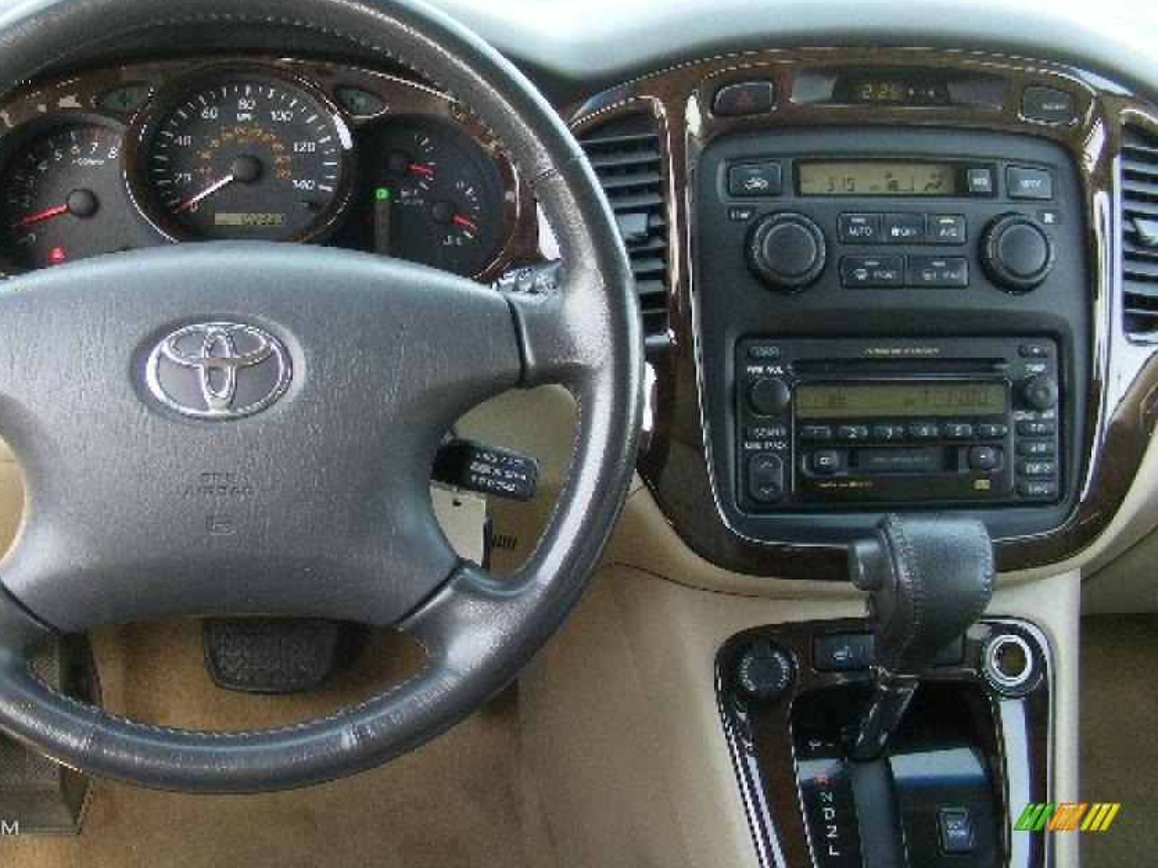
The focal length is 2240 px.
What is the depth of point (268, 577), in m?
1.086
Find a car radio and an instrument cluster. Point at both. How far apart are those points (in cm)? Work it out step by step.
Car radio: pixel (897, 420), depth ~ 132.6 cm
Instrument cluster: pixel (229, 169), depth ~ 130.8 cm
Difference across the image ~ 42.0 cm
Depth difference = 132.6 - 130.8 = 1.8 cm
Straight-line distance = sqrt(difference across the image**2 + depth difference**2) = sqrt(42.0**2 + 1.8**2) = 42.0 cm
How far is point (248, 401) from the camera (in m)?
1.070
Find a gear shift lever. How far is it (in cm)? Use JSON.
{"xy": [917, 608], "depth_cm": 120.5}
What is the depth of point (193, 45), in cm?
126.4
